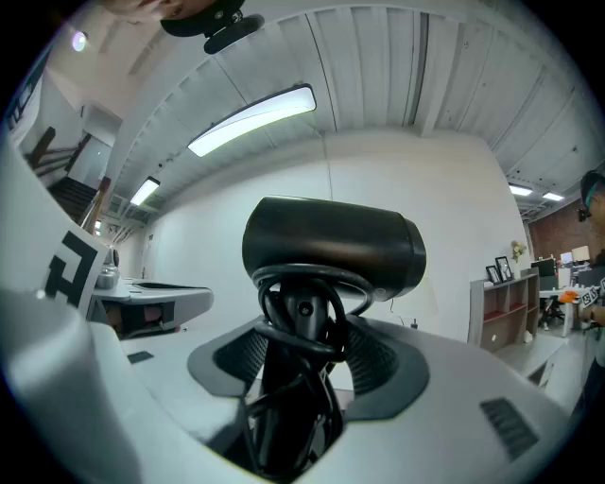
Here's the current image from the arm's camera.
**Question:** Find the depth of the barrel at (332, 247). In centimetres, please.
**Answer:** 8.4 cm.

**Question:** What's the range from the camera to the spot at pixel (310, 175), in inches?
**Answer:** 47.0 in.

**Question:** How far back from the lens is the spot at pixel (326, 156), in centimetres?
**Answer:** 119.6 cm.

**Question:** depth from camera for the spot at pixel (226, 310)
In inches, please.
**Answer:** 45.0 in.

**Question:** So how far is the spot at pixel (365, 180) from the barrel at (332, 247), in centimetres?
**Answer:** 117.5 cm.

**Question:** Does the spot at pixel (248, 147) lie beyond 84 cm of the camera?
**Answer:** Yes.

